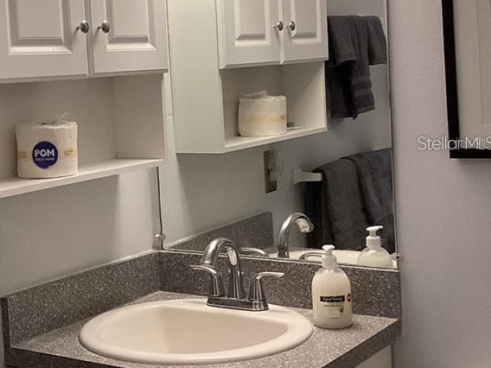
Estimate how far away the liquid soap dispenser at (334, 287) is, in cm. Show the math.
Edges: (329, 245), (333, 330)
Real span ≈ 17.8 cm
Apparent span = sqrt((333 - 329)^2 + (330 - 245)^2) = 85 px
Focal length ≈ 930 px
Depth = focal length * real span / apparent span = 930 * 17.8 / 85 = 194.8 cm
